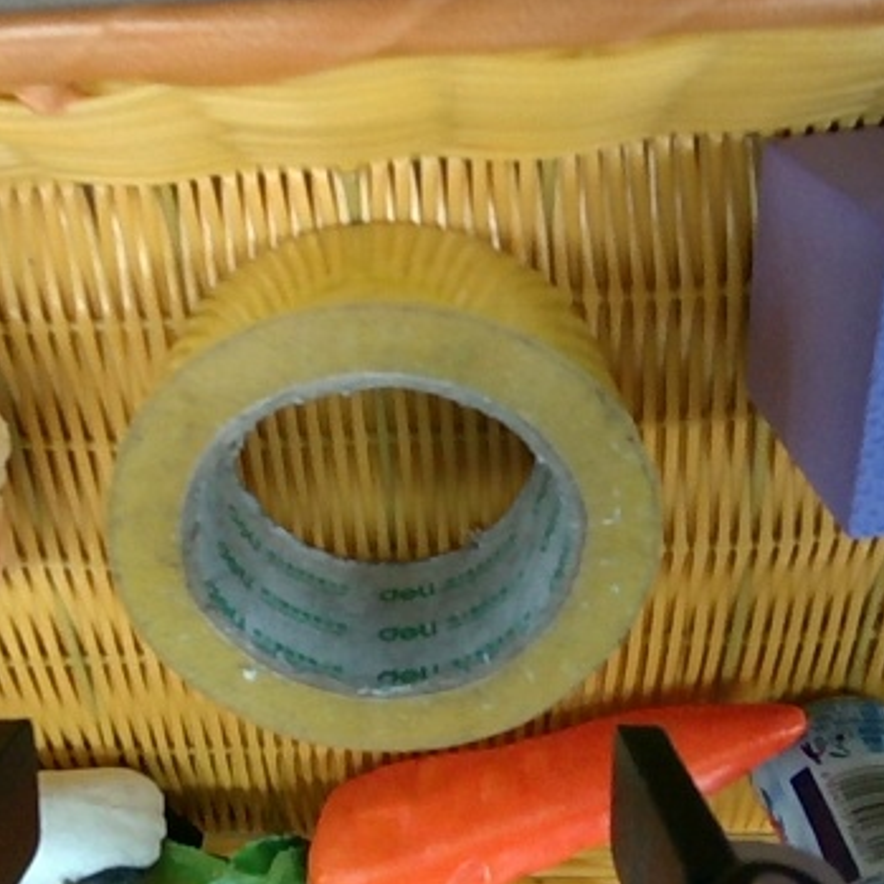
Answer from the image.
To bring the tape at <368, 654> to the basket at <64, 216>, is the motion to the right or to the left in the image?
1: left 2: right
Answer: 1
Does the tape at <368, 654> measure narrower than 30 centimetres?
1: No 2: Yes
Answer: 2
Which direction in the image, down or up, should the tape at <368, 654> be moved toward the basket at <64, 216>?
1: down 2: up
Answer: 2
